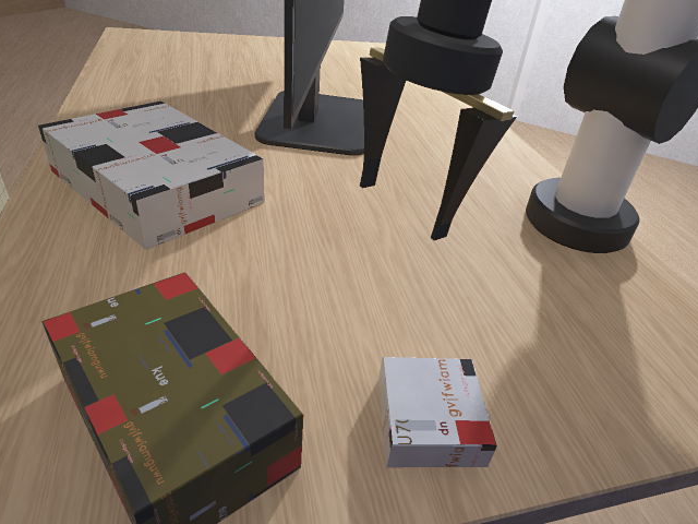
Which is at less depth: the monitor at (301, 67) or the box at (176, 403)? box
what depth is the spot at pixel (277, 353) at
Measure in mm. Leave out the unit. 424
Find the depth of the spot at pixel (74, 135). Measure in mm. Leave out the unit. 579
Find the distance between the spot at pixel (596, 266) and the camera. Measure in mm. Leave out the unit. 564
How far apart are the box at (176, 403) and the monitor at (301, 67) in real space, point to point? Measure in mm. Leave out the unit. 384
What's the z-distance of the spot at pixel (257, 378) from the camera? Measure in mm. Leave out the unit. 326
